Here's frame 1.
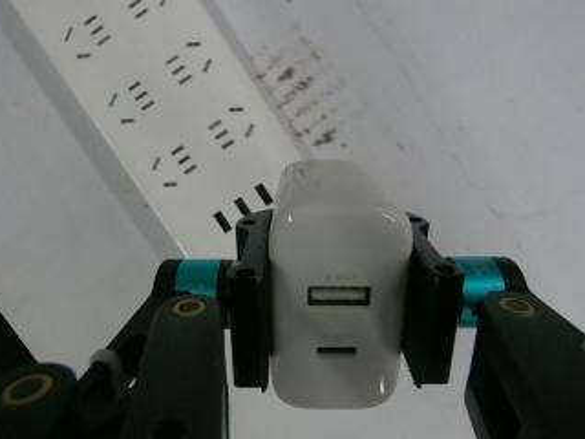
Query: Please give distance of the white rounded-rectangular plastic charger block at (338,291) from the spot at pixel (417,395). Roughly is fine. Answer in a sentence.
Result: Measured point to point, the white rounded-rectangular plastic charger block at (338,291) and the spot at pixel (417,395) are 0.21 m apart.
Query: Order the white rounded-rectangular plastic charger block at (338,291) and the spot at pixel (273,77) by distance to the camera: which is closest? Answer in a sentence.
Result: Depth-wise, of the white rounded-rectangular plastic charger block at (338,291) and the spot at pixel (273,77), the nearer is the white rounded-rectangular plastic charger block at (338,291).
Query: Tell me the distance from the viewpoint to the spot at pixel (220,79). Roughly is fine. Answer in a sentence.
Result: The distance between the lens and the spot at pixel (220,79) is 0.22 m.
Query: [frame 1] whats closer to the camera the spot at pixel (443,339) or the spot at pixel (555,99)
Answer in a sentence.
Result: In the comparison between the spot at pixel (443,339) and the spot at pixel (555,99), the closer to the camera is the spot at pixel (443,339).
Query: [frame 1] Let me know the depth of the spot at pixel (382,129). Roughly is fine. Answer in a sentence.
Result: The range from the camera to the spot at pixel (382,129) is 0.25 m.
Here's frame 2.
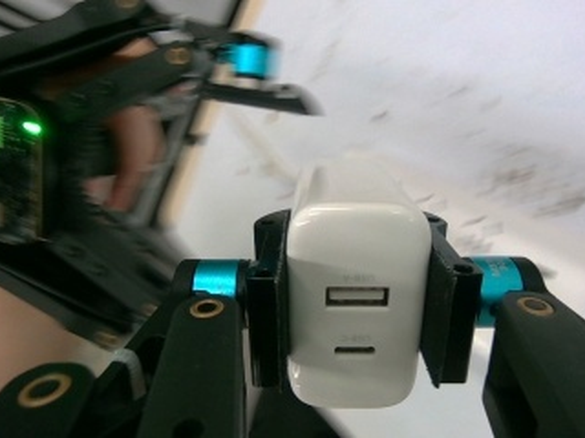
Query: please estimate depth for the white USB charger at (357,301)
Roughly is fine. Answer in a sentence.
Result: From where the picture was taken, the white USB charger at (357,301) is about 0.08 m away.
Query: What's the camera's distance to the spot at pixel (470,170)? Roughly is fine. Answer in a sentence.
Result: The spot at pixel (470,170) is at a depth of 0.29 m.
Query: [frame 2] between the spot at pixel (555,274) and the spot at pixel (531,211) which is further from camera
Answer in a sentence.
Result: Measured from the camera, the farther of the spot at pixel (555,274) and the spot at pixel (531,211) is the spot at pixel (531,211).
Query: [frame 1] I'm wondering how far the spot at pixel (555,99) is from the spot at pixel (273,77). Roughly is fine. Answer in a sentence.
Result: The 3D distance between the spot at pixel (273,77) and the spot at pixel (555,99) comes to 0.18 m.
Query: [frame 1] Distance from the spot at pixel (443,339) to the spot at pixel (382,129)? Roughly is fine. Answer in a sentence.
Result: The distance from the spot at pixel (382,129) to the spot at pixel (443,339) is 0.19 m.
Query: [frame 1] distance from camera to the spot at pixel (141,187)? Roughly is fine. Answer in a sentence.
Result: From where the picture was taken, the spot at pixel (141,187) is about 0.22 m away.
